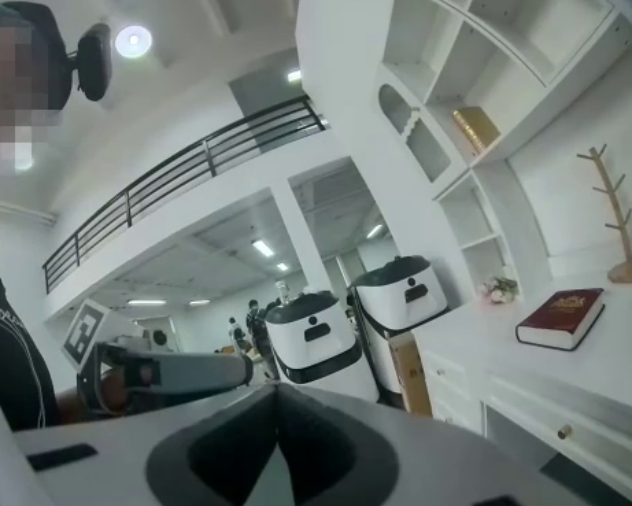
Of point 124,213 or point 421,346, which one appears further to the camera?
point 124,213

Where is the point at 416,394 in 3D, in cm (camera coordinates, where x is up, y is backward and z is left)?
(-68.1, -87.5, -53.4)

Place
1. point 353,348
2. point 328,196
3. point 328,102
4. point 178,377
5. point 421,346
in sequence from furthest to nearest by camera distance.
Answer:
point 328,196 > point 328,102 > point 353,348 > point 421,346 > point 178,377

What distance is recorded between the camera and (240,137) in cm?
262.3

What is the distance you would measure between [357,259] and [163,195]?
571.3 centimetres

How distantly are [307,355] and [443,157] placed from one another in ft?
3.978

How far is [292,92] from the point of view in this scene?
3042 mm

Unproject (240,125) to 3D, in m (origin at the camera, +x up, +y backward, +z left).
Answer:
(1.854, -2.651, 0.994)

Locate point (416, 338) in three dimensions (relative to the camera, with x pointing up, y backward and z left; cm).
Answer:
(-34.6, -81.7, -43.7)

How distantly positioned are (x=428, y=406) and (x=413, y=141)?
1.295 metres

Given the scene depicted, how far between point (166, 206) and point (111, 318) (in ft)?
8.999

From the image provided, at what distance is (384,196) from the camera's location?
1.985m

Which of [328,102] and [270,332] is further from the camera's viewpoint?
[328,102]

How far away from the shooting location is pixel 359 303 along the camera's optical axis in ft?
4.855

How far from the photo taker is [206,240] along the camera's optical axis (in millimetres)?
3185

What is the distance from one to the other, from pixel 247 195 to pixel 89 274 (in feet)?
9.153

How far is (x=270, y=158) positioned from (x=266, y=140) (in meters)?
0.521

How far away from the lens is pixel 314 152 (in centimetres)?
233.7

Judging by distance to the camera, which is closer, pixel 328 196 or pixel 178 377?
pixel 178 377

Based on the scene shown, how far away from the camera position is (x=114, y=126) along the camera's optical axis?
261.2cm

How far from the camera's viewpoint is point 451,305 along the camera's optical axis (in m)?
1.458

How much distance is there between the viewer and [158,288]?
3.875m

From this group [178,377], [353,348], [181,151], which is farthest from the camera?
[181,151]
